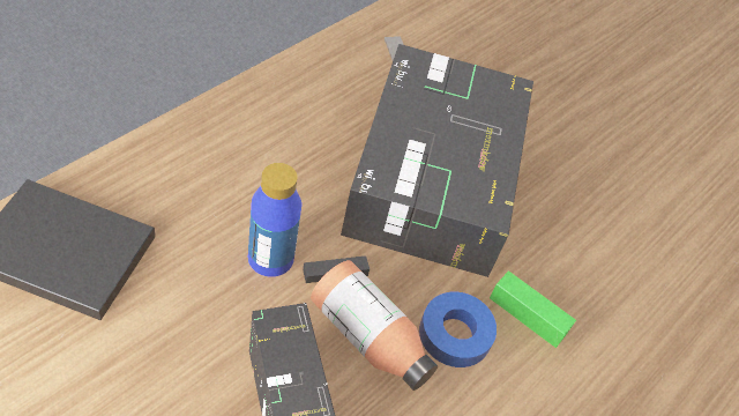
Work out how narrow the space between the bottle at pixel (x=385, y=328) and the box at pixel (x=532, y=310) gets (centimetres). 9.8
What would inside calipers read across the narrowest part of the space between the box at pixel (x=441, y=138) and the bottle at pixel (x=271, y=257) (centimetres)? 5.2
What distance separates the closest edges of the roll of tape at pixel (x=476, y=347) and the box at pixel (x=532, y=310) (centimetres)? 2.1
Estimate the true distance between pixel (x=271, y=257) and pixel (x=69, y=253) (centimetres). 18.1
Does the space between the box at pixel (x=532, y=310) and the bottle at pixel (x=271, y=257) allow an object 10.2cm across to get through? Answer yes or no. yes
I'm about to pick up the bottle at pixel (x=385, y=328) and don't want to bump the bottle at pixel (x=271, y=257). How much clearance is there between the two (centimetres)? 4.5
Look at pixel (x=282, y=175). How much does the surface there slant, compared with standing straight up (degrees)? 90
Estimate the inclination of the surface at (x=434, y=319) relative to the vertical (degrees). 90
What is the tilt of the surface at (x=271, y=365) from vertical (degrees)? 89
